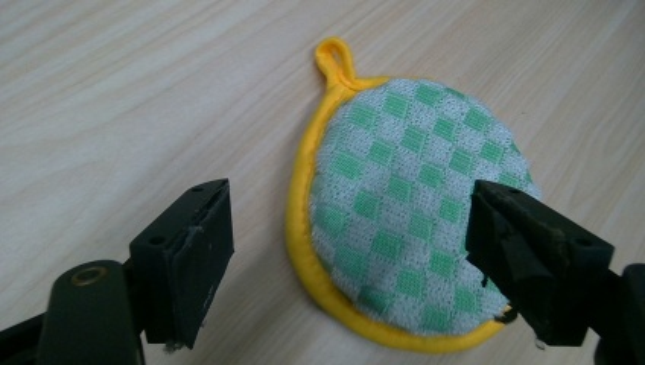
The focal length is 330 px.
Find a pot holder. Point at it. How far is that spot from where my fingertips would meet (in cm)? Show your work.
Where the fingertips would meet: pixel (350, 204), depth ≈ 11.4 cm
Pot holder: pixel (403, 140), depth ≈ 14.5 cm
Ahead = object depth - fingertip depth = 14.5 - 11.4 = 3.1 cm
Right of the fingertips ≈ 2.6 cm
Down from the fingertips ≈ -2.6 cm
Distance = √(ahead² + right² + down²) = √(3.1² + 2.6² + (-2.6)²) = 4.8 cm
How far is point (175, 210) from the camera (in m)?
0.08
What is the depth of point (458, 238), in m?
0.14
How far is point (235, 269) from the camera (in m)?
0.13
